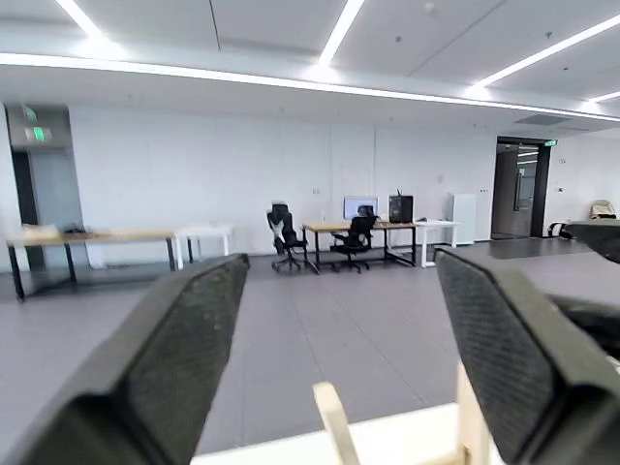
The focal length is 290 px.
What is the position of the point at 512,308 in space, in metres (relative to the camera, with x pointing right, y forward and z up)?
(0.039, 0.061, -0.013)

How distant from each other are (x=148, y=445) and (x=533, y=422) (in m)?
0.072

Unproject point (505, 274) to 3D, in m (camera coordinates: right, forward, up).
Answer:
(0.042, 0.069, -0.006)

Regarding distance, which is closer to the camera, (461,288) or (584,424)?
(584,424)

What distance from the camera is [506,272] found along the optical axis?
0.069m

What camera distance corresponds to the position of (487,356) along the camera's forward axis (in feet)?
0.227

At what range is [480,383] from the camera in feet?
0.240

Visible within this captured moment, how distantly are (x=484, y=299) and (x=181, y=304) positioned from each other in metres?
0.069

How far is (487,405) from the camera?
0.070 m

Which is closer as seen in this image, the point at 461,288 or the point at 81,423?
the point at 81,423

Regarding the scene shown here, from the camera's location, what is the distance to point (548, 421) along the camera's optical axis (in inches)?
2.03

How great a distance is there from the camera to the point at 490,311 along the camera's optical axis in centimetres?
6.7

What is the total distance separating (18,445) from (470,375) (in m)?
0.091

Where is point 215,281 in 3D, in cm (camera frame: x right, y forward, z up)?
(-2.9, 7.8, -0.9)

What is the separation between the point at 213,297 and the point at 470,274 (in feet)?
0.218

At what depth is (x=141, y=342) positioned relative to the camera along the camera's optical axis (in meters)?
0.055

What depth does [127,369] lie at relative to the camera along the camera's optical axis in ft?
0.165

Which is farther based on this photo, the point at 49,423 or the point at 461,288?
the point at 461,288

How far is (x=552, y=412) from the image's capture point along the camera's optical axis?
0.050 metres
